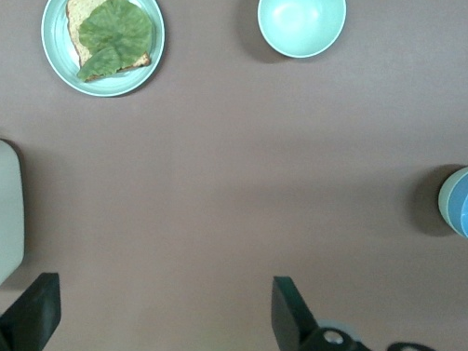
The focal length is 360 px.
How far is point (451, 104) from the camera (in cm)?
63.0
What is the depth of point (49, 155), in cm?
64.3
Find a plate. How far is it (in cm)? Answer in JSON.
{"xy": [60, 53], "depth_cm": 59.8}
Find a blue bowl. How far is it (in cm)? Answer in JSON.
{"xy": [461, 192], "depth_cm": 57.6}
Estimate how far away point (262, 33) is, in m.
0.567
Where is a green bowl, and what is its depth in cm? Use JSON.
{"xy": [302, 8], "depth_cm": 58.9}
